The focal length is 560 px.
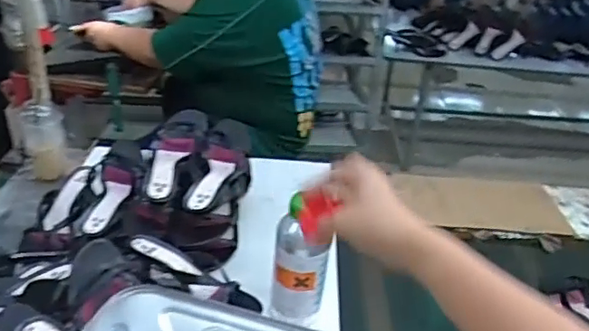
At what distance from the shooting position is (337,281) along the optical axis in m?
1.019

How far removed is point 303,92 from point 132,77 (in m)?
0.507

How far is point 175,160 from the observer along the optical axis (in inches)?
42.56

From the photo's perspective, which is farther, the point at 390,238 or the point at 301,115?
the point at 301,115

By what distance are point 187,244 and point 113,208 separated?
6.98 inches

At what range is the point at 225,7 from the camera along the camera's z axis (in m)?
1.394

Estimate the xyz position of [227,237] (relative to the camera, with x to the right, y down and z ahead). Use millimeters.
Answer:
(-129, 140, 1089)

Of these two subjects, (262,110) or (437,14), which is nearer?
(262,110)

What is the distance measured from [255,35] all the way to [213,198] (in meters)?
0.538

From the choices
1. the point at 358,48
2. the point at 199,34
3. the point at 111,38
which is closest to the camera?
the point at 199,34

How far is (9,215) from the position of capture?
1.204 meters

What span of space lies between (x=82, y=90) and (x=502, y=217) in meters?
1.256

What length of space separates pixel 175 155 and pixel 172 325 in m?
0.680

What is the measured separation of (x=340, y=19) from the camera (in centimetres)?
284.7

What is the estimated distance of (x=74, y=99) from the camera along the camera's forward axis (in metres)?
2.141

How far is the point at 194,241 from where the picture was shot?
998 mm

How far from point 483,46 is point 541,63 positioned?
1.147ft

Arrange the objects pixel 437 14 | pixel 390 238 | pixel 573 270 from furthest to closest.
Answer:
pixel 437 14 > pixel 573 270 > pixel 390 238

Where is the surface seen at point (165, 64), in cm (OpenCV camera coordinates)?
(-33.6, -26.3, 145.8)

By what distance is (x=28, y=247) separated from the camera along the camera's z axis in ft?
3.440

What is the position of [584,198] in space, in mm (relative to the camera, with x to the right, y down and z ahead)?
(687, 79, 1332)

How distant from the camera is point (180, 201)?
103.1 cm

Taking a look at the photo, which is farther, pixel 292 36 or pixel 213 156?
pixel 292 36
